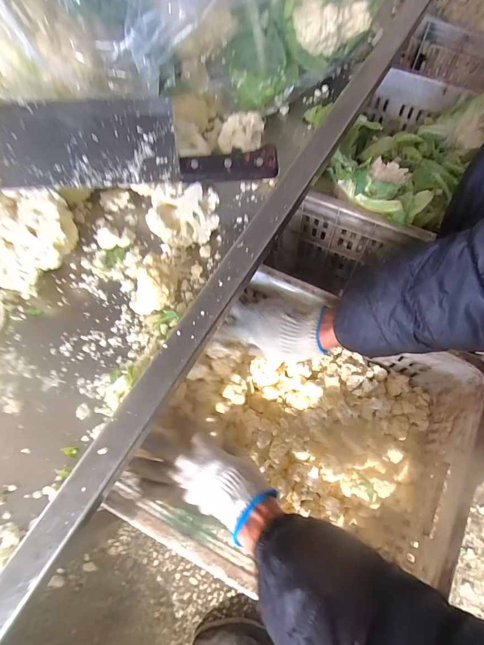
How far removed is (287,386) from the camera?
0.57 meters

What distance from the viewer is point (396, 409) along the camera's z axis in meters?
0.54

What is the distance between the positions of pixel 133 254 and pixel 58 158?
11.1 cm

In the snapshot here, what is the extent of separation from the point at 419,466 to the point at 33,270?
0.53 m

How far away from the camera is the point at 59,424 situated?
12.12 inches

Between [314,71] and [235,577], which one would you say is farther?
[314,71]

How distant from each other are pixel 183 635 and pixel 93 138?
748 mm

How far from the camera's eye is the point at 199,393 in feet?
1.74

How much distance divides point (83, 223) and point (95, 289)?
0.303 ft

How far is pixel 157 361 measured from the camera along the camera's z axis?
0.870ft

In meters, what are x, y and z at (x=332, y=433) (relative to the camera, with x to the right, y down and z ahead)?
(0.140, 0.172, 0.512)

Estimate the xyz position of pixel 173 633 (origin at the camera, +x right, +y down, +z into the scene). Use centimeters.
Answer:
(-11.6, 53.0, 56.9)

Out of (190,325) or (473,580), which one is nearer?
(190,325)

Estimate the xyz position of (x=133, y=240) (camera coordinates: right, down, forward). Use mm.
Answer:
(-117, -89, 378)

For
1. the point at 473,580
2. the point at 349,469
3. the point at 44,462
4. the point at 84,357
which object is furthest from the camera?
the point at 473,580

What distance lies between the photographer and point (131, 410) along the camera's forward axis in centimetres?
25.4

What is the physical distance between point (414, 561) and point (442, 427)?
0.18 m

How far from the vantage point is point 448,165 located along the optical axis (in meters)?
0.60

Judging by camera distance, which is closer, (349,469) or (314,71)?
(314,71)

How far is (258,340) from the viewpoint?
466 millimetres

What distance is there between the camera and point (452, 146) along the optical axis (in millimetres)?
645

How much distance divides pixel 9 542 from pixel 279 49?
57.2 cm

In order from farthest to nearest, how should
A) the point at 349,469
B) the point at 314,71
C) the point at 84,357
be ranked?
1. the point at 349,469
2. the point at 314,71
3. the point at 84,357
